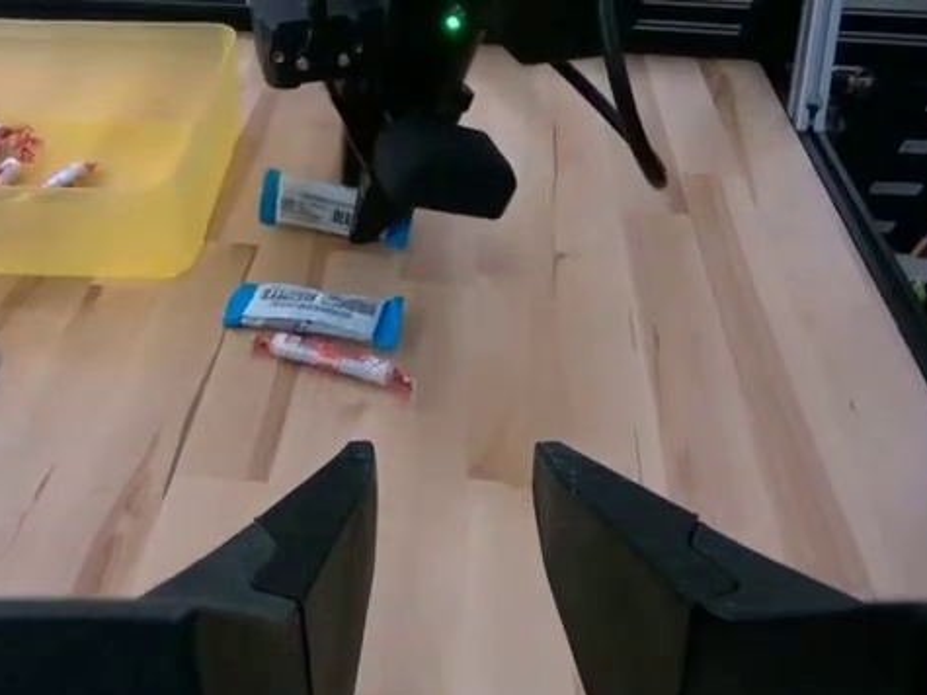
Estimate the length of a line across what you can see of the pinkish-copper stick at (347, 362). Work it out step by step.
Actual size ≈ 8.3 cm
Endpoints: (257, 338), (409, 379)
Size in pixels = √((409 − 257)² + (379 − 338)²) = 157 px
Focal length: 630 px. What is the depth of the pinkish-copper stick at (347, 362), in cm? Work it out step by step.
Distance from the camera = focal length × actual size ÷ size in pixels = 630 × 8.3 ÷ 157 = 33.3 cm
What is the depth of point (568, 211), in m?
0.402
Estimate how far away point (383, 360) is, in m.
0.320
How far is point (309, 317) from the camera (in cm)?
32.6
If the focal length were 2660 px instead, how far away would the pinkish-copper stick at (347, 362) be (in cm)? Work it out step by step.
Distance from the camera = focal length × actual size ÷ size in pixels = 2660 × 8.3 ÷ 157 = 140.6 cm
